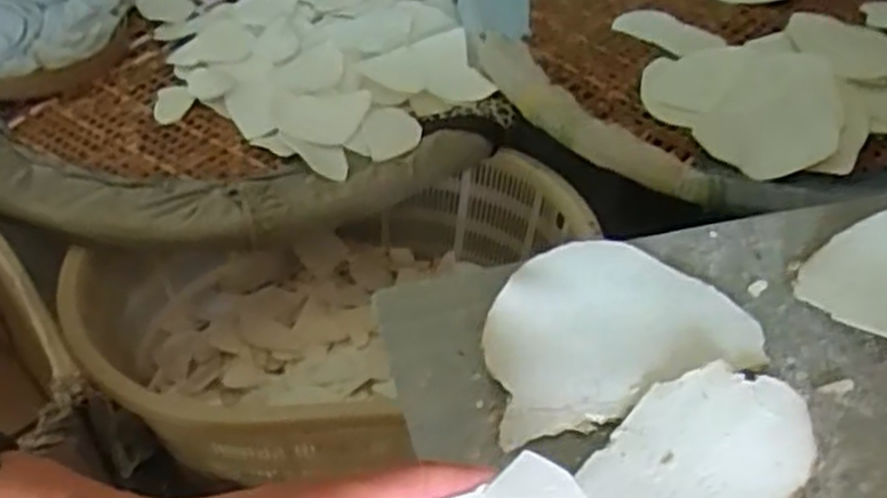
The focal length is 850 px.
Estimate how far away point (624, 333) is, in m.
0.480
